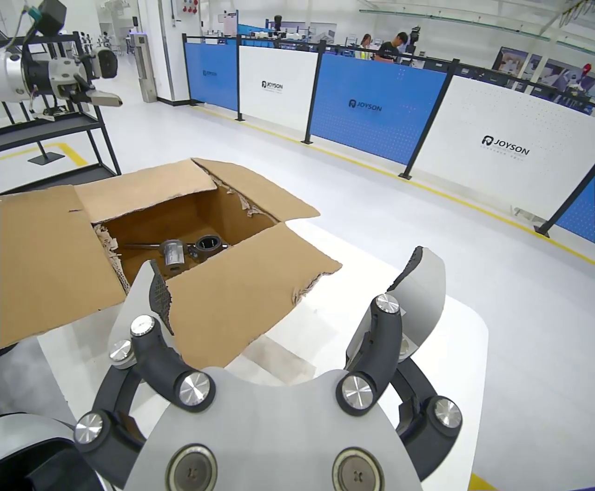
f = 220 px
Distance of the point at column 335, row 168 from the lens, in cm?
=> 256.9 centimeters
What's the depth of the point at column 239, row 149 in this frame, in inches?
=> 110.0 inches
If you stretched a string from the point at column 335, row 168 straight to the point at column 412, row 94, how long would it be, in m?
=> 1.083 meters
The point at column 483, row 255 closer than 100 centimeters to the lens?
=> No
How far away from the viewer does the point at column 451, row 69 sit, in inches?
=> 74.2 inches
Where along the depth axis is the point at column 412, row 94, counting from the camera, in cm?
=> 215.1 centimeters
